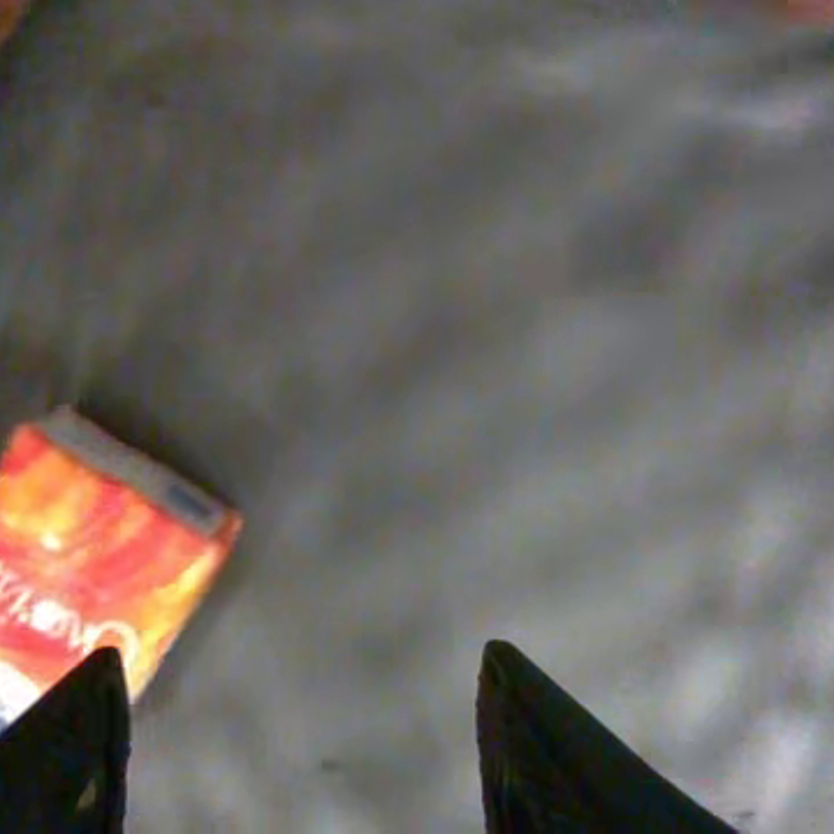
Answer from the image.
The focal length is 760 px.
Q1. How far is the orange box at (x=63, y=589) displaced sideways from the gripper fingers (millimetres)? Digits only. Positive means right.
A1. -53

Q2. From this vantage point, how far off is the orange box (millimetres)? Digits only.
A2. 163

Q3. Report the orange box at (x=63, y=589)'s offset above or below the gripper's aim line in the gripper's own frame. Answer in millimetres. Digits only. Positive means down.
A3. 33

